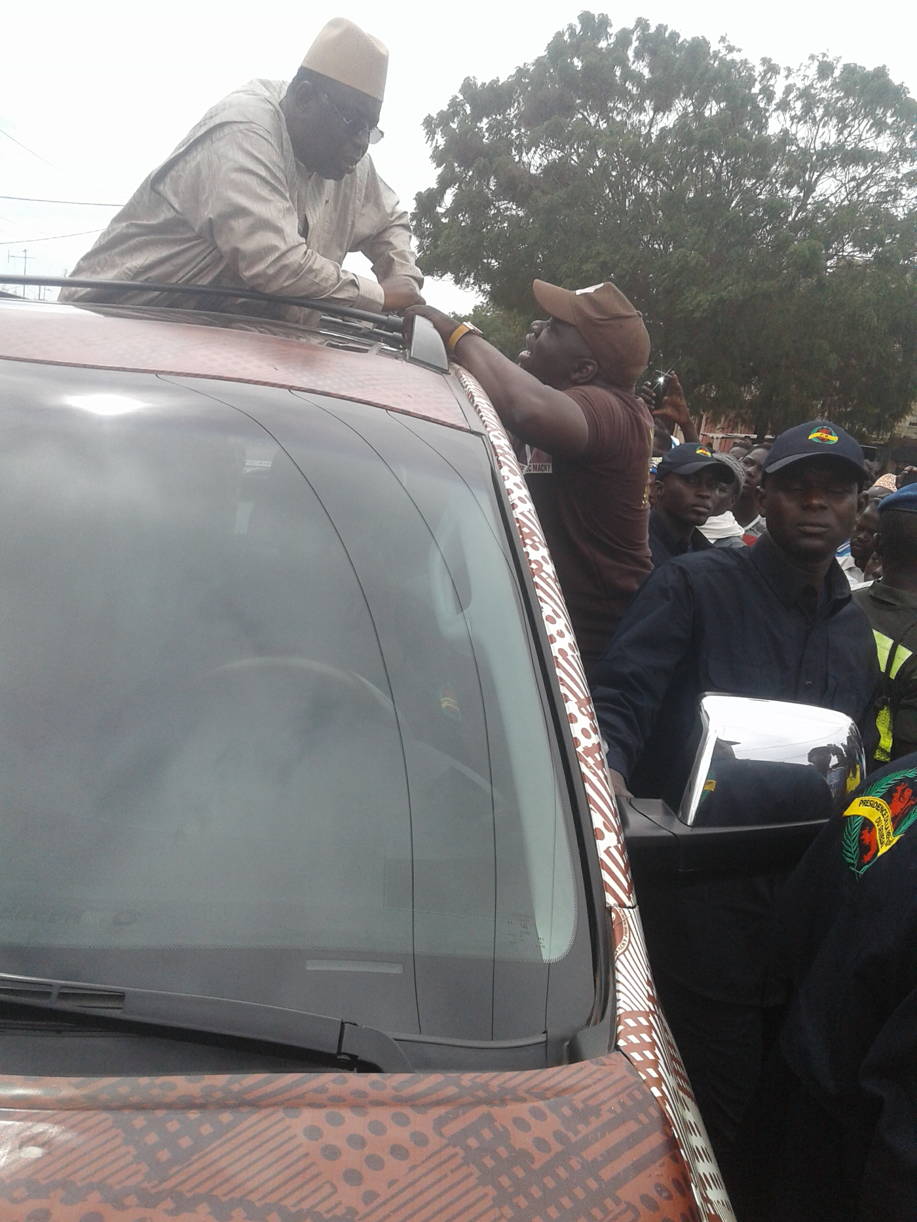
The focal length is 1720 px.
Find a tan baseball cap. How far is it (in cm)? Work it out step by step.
Position in the image: (602, 327)
Edge pixels: (536, 280), (646, 367)
Span in the image = √((646 − 536)² + (367 − 280)²) = 140 px
Physical span ≈ 30.0 cm
Distance = focal length × physical span ÷ span in the image = 1720 × 30.0 ÷ 140 = 368.6 cm
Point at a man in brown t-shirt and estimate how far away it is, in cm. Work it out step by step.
Position in the image: (576, 441)
Edge pixels: (539, 280), (609, 639)
Span in the image = √((609 − 539)² + (639 − 280)²) = 366 px
Physical span ≈ 77.5 cm
Distance = focal length × physical span ÷ span in the image = 1720 × 77.5 ÷ 366 = 364.2 cm
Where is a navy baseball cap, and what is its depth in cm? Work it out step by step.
Position in the image: (814, 446)
Edge pixels: (771, 448), (858, 445)
Span in the image = √((858 − 771)² + (448 − 445)²) = 87 px
Physical span ≈ 17.3 cm
Distance = focal length × physical span ÷ span in the image = 1720 × 17.3 ÷ 87 = 342.0 cm
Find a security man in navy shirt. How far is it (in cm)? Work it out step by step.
Position in the image: (734, 652)
Edge pixels: (722, 1166), (782, 433)
Span in the image = √((782 − 722)² + (1166 − 433)²) = 735 px
Physical span ≈ 139.9 cm
Distance = focal length × physical span ÷ span in the image = 1720 × 139.9 ÷ 735 = 327.4 cm
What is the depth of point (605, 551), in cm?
367.1
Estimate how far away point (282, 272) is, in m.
3.218
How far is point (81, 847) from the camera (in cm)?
219.2
